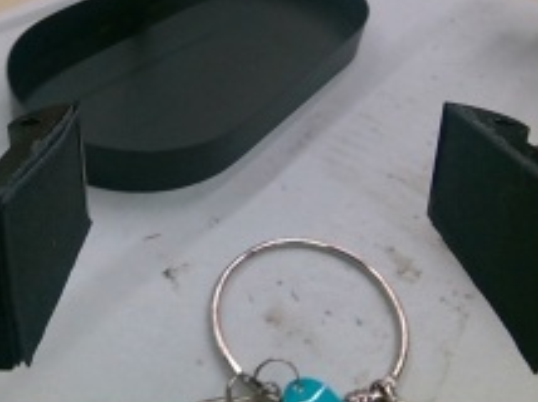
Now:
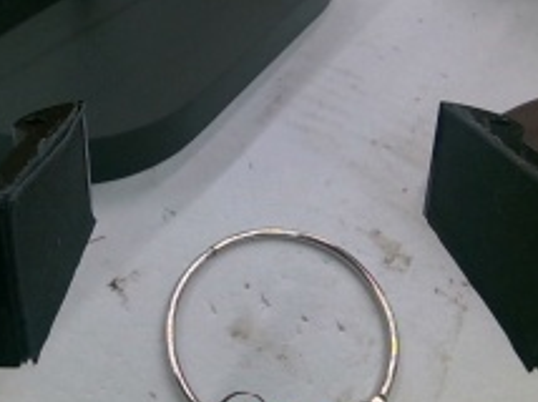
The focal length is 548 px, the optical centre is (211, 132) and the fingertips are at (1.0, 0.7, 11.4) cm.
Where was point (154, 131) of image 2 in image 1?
[199, 152]
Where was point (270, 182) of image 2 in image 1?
[300, 201]
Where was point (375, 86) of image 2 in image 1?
[393, 130]
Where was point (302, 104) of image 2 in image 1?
[329, 140]
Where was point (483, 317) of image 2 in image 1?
[484, 324]
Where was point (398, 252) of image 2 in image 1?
[409, 266]
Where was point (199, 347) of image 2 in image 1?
[239, 327]
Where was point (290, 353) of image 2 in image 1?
[315, 338]
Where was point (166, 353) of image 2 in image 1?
[211, 329]
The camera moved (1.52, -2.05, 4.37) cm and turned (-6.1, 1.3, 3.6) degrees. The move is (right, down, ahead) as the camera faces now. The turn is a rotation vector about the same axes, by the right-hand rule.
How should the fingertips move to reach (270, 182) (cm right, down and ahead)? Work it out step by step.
Same point in image 1: (300, 201)
Lens distortion: small
Corrected for the turn = (300, 201) rotated by (6.1, -1.3, -3.6) degrees = (289, 137)
Shift in y = 137 - 182 = -45 px
Pixels from centre = 137 - 132 = 5 px
Depth = (focal length · move down - pixels from centre · move ahead) / shift = (548 · (-2.05) - 5 · 4.37) / (-45) = (-1123.4 - 21.85) / (-45) = -1145.25 / (-45) = 25.4 cm
Right of the camera = (x - centre x) · depth / focal length = (270 - 211) · 25.4 / 548 = 2.7 cm
Down from the camera = (y - centre y) · depth / focal length = (182 - 132) · 25.4 / 548 = 2.3 cm
From the fingertips = (right, down, depth) - fingertips = (2.7, 2.3, 25.4) - (1.0, 0.7, 11.4) = (1.7, 1.6, 14.0) cm
If I closed now, would that point be between the fingertips? no
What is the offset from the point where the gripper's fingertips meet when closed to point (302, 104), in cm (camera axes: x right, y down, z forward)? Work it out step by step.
Same point in image 1: (329, 140)
Lens distortion: small
Corrected for the turn = (329, 140) rotated by (6.1, -1.3, -3.6) degrees = (315, 75)
Shift in y = 75 - 104 = -29 px
Pixels from centre = 75 - 132 = -57 px
Depth = (focal length · move down - pixels from centre · move ahead) / shift = (548 · (-2.05) - (-57) · 4.37) / (-29) = (-1123.4 - (-249.09)) / (-29) = -874.31 / (-29) = 30.1 cm
Right of the camera = (x - centre x) · depth / focal length = (302 - 211) · 30.1 / 548 = 5.0 cm
Down from the camera = (y - centre y) · depth / focal length = (104 - 132) · 30.1 / 548 = -1.5 cm
From the fingertips = (right, down, depth) - fingertips = (5.0, -1.5, 30.1) - (1.0, 0.7, 11.4) = (4.0, -2.2, 18.7) cm
If I closed now, would that point be between the fingertips? no
